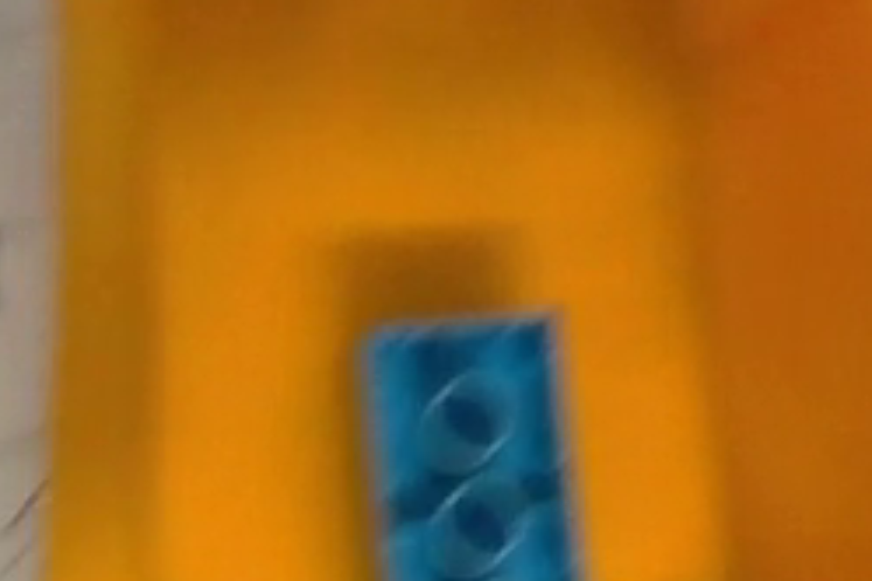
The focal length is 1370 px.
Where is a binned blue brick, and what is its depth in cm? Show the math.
Location: (478, 533)
Opposite edges: (380, 548), (571, 527)
Span in pixels = √((571 − 380)² + (548 − 527)²) = 192 px
True span ≈ 3.0 cm
Distance = focal length × true span ÷ span in pixels = 1370 × 3.0 ÷ 192 = 21.4 cm
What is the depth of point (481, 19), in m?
0.252
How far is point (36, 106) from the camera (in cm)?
22.7
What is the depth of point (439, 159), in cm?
24.4
